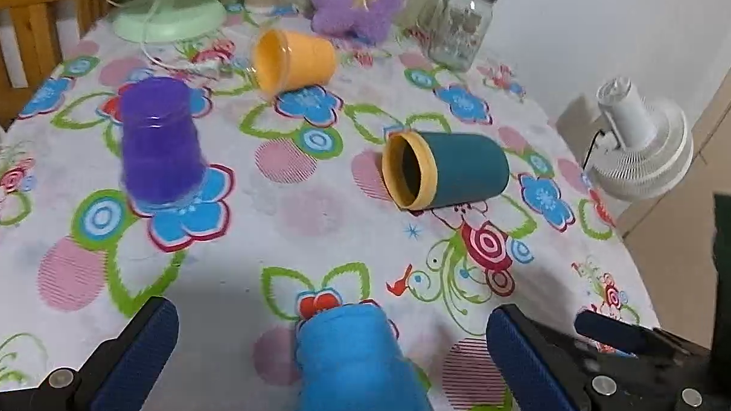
<question>From which side should air be blown at the purple cup at 163,166 to move it toward the photo's middle, right or left?</question>
<answer>left</answer>
<question>Horizontally speaking, is the orange cup at 288,60 between the white fan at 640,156 and the left edge of the image?</question>
<answer>yes</answer>
<question>For an observer opposite the camera and looking at it, does the blue cup at 361,395 appear to the right of the white fan?</question>
<answer>yes</answer>
<question>After swapping the positions of the orange cup at 288,60 and the purple cup at 163,166 in an editor, which side of the orange cup at 288,60 is the purple cup at 163,166 on, right or left?</question>
<answer>right</answer>
<question>If you rotated this photo by 180 degrees, would the blue cup at 361,395 be the higher of the two, compared with the purple cup at 163,166?</question>
<answer>yes</answer>
<question>Assuming identical actual sizes, which would cover fewer pixels: the orange cup at 288,60 or the white fan?</question>
<answer>the white fan</answer>
